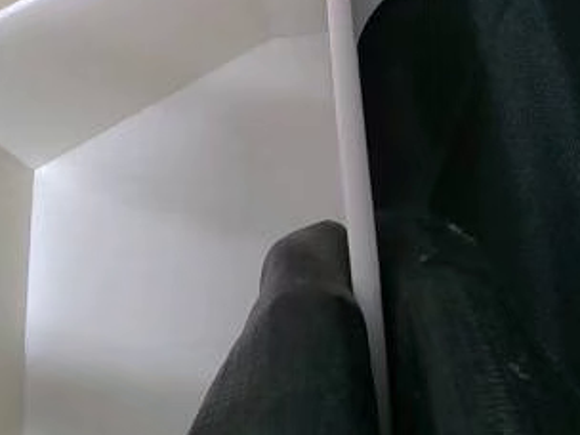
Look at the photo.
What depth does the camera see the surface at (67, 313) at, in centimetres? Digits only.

13.3

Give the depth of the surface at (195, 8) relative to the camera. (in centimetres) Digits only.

11.9

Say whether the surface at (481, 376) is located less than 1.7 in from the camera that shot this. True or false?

False

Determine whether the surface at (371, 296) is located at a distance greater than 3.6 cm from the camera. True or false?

True

